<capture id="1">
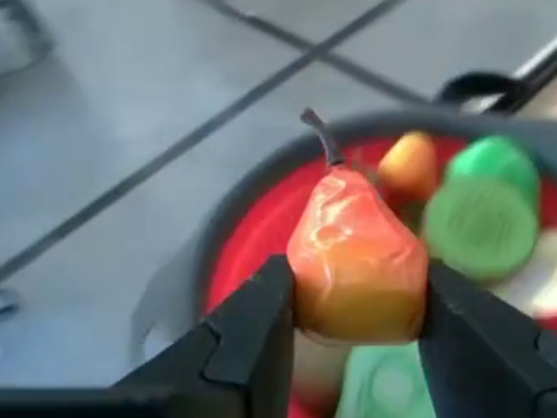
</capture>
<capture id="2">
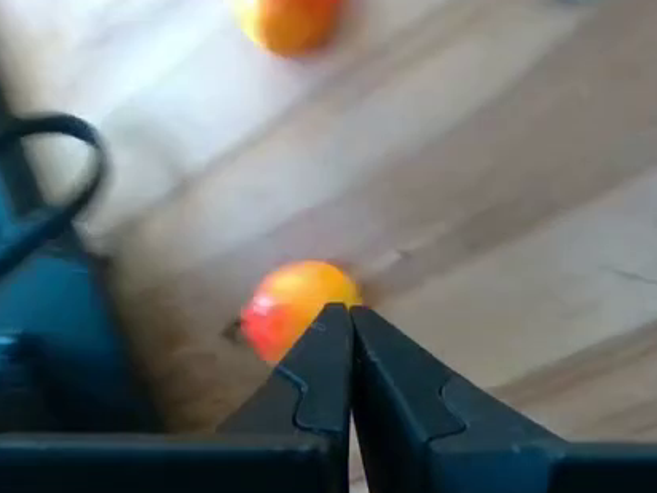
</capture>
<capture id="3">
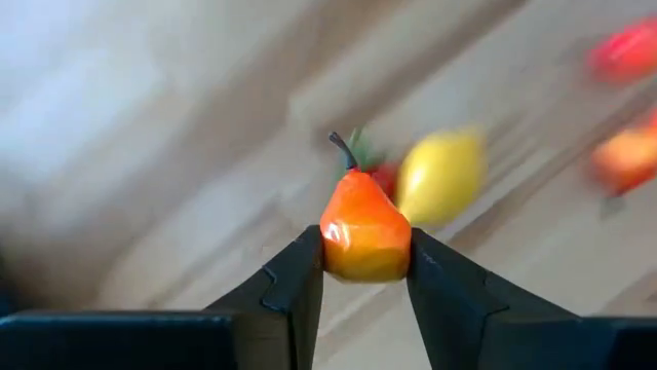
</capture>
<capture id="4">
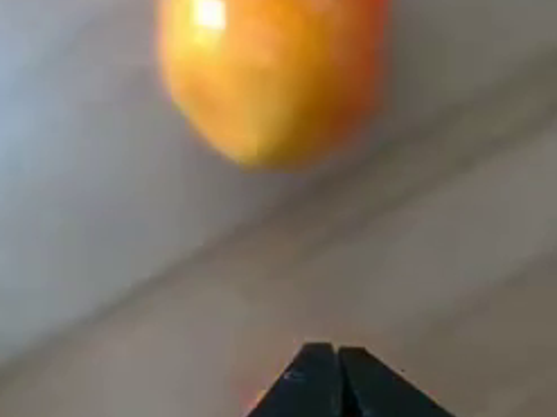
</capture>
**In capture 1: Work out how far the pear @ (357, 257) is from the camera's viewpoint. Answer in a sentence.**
Relative to the camera, the pear @ (357, 257) sits at a depth of 0.09 meters.

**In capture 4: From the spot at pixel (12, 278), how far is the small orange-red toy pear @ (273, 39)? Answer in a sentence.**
The small orange-red toy pear @ (273, 39) lies at a distance from the spot at pixel (12, 278) of about 0.06 meters.

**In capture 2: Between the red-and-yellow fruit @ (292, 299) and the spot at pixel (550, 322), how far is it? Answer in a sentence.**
The direct distance between the spot at pixel (550, 322) and the red-and-yellow fruit @ (292, 299) works out to 0.07 meters.

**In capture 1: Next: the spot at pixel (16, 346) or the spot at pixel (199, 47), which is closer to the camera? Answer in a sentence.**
The spot at pixel (16, 346) and the spot at pixel (199, 47) differ in depth, and the closer of them is the spot at pixel (16, 346).

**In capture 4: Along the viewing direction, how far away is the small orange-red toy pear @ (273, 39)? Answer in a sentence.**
Relative to the camera, the small orange-red toy pear @ (273, 39) sits at a depth of 0.09 meters.

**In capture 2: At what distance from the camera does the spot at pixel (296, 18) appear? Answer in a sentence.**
The spot at pixel (296, 18) is at a depth of 0.14 meters.

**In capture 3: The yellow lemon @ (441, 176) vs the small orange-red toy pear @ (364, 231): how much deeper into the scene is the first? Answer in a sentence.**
The difference in camera distance, the yellow lemon @ (441, 176) minus the small orange-red toy pear @ (364, 231), is 0.08 meters.

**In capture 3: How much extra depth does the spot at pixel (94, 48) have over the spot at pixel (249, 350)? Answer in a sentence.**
How much farther the spot at pixel (94, 48) is than the spot at pixel (249, 350) from the camera: 0.17 meters.

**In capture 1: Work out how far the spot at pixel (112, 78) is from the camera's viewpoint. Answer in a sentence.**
The camera is separated from the spot at pixel (112, 78) by 2.47 meters.

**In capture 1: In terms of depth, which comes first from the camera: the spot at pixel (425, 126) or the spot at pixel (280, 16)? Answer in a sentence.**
Of the spot at pixel (425, 126) and the spot at pixel (280, 16), the camera is closer to the spot at pixel (425, 126).

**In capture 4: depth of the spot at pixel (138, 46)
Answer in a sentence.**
The estimated depth of the spot at pixel (138, 46) from the camera is 0.11 meters.

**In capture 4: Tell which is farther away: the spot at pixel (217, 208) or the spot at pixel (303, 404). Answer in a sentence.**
Depth comparison of the spot at pixel (217, 208) and the spot at pixel (303, 404): the farther is the spot at pixel (217, 208).

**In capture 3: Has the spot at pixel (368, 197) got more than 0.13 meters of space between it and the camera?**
No.

